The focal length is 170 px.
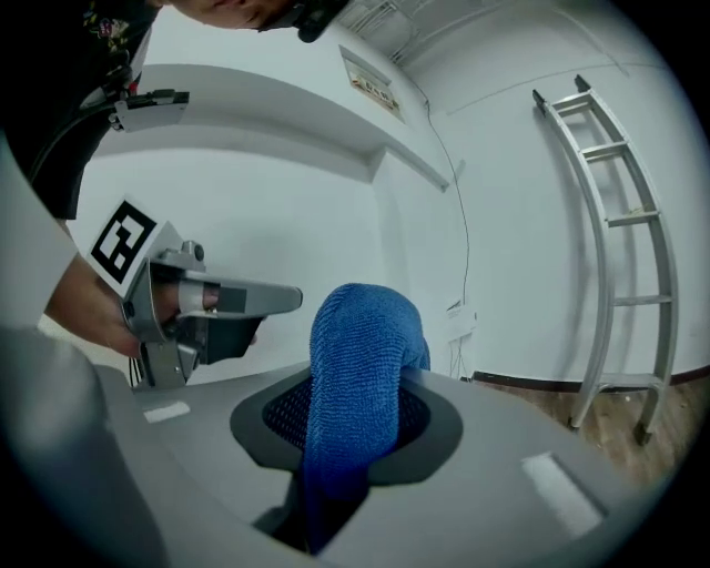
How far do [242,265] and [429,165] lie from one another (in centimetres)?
98.0

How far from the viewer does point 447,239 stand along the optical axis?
36.22 inches

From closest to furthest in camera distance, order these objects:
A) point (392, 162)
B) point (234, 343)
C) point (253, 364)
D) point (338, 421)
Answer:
point (338, 421)
point (234, 343)
point (253, 364)
point (392, 162)

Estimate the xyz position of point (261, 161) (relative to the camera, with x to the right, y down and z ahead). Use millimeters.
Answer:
(-274, -347, 392)

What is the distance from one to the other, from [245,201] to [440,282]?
0.86 m

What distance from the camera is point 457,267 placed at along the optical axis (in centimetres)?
97.0

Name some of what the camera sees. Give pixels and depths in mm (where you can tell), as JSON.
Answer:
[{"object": "cloth", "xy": [353, 377], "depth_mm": 66}, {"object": "ladder", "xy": [616, 221]}]

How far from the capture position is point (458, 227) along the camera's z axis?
1.02m

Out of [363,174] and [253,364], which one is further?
[363,174]

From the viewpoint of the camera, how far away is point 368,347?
69 millimetres

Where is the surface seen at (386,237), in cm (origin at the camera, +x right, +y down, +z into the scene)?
(12.9, -17.1, 66.5)

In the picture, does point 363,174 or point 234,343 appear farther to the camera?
point 363,174

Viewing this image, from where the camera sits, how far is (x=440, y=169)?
85.8cm

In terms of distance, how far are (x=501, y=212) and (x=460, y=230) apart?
0.30 m

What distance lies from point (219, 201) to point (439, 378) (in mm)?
518

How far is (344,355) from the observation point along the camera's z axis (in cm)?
7.0

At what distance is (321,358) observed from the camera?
73 millimetres

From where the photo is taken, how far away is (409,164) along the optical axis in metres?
0.71
